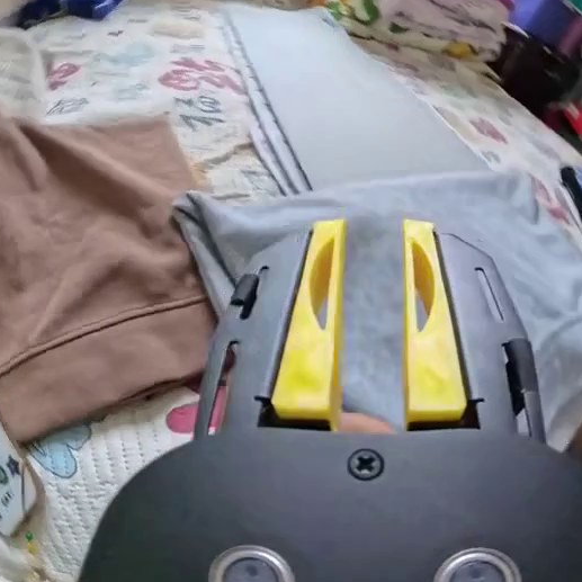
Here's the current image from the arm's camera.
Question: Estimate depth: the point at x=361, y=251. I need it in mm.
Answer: The camera is 471 mm from the point at x=361, y=251.

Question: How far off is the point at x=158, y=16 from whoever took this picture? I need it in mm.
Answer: Roughly 966 mm from the viewpoint.

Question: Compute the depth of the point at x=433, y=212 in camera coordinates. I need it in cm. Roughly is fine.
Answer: It's 55 cm away.

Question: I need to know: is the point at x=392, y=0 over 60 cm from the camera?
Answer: Yes.

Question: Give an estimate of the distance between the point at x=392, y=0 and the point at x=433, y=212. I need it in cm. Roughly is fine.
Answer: 137 cm

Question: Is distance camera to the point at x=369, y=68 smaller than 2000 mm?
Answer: Yes.

